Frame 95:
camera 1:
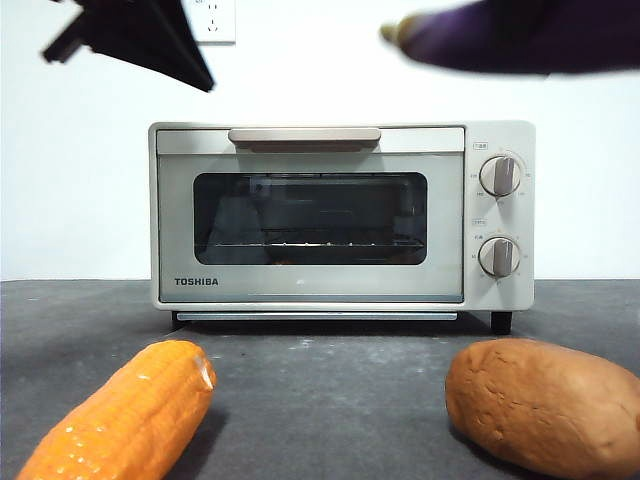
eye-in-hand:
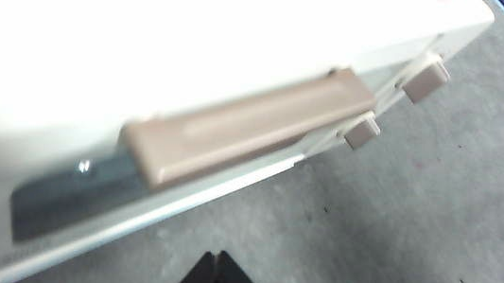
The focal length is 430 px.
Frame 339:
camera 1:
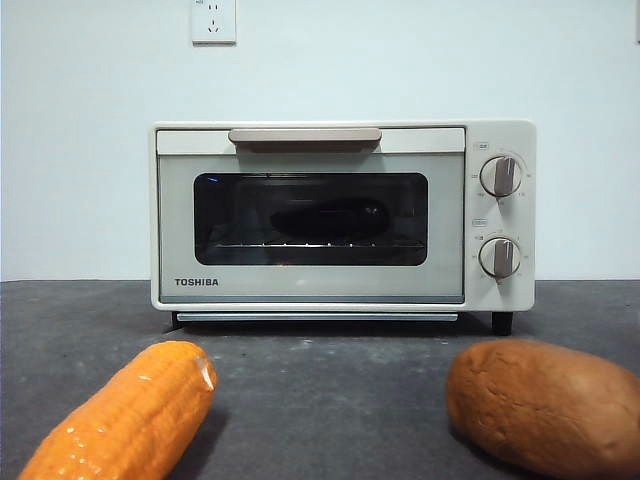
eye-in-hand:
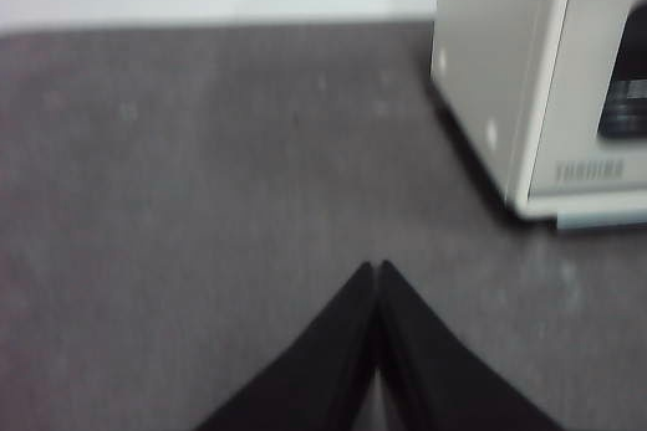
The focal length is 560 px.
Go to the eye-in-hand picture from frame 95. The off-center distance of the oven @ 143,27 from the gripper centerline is 2.9 centimetres to the left.
